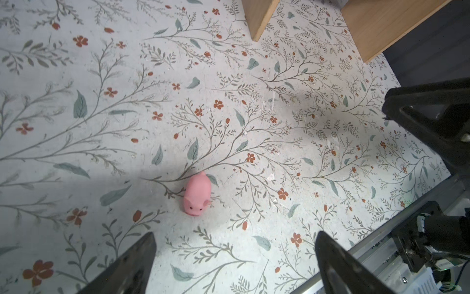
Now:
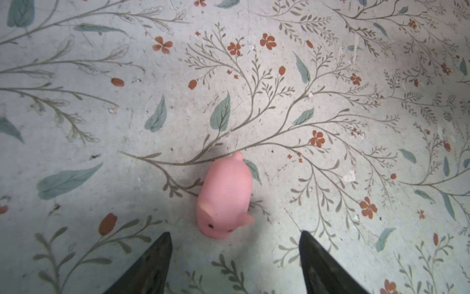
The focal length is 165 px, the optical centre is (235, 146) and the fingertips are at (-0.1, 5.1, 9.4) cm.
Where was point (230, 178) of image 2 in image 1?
[199, 185]
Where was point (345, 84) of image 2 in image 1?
[267, 123]
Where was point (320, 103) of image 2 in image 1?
[251, 136]
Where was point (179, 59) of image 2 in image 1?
[167, 122]
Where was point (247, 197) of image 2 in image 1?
[208, 194]
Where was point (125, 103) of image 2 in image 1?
[139, 151]
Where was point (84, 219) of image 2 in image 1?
[124, 214]
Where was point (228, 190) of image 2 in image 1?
[198, 191]
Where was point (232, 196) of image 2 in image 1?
[200, 194]
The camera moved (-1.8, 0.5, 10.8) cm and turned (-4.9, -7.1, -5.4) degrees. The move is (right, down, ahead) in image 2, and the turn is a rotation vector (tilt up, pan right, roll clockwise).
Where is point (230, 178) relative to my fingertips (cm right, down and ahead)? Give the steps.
Match in image 1: (199, 185)
Lens distortion: small
Corrected for the turn = (199, 185) rotated by (4.9, 7.1, 5.4) degrees = (218, 167)
Parallax in x = 218 − 230 = -12 px
Pixels from centre = 218 − 235 = -17 px
Depth = (focal length × move right − pixels from centre × move ahead) / parallax = (165 × (-1.8) − (-17) × 10.8) / (-12) = (-297 − (-183.6)) / (-12) = -113.4 / (-12) = 9.5 cm
Right of the camera = (x − centre x) × depth / focal length = (230 − 235) × 9.5 / 165 = -0.3 cm
Down from the camera = (y − centre y) × depth / focal length = (178 − 146) × 9.5 / 165 = 1.8 cm
From the fingertips = (right, down, depth) − fingertips = (-0.3, 1.8, 9.5) − (-0.1, 5.1, 9.4) = (-0.2, -3.3, 0.1) cm
Would the fingertips close on that exact spot? no
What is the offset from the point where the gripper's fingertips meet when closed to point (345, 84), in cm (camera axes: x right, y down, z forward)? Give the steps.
Match in image 1: (267, 123)
Lens distortion: small
Corrected for the turn = (267, 123) rotated by (4.9, 7.1, 5.4) degrees = (292, 112)
Parallax in x = 292 − 345 = -53 px
Pixels from centre = 292 − 235 = 57 px
Depth = (focal length × move right − pixels from centre × move ahead) / parallax = (165 × (-1.8) − 57 × 10.8) / (-53) = (-297 − 615.6) / (-53) = -912.6 / (-53) = 17.2 cm
Right of the camera ≈ 11.5 cm
Down from the camera ≈ -6.0 cm
From the fingertips = (right, down, depth) − fingertips = (11.5, -6.0, 17.2) − (-0.1, 5.1, 9.4) = (11.6, -11.1, 7.8) cm
Would the fingertips close on that exact spot? no
